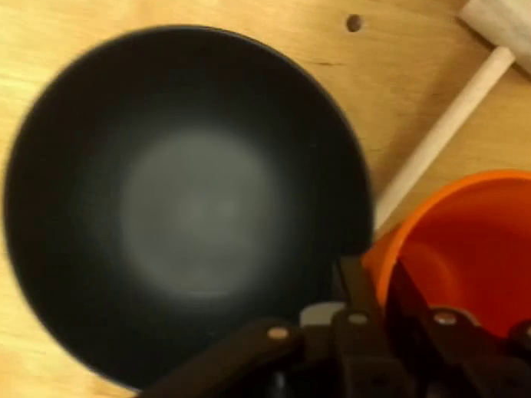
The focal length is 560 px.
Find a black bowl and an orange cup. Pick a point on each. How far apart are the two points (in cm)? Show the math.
Black bowl: pixel (190, 202), depth ≈ 32.4 cm
Orange cup: pixel (514, 252), depth ≈ 20.0 cm
Gap across the image ≈ 13.5 cm
Depth gap = 32.4 - 20.0 = 12.4 cm
Distance = √(gap across the image² + depth gap²) = √(13.5² + 12.4²) = 18.3 cm
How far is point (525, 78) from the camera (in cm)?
31.6
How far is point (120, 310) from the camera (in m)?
0.305
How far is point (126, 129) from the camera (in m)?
0.304
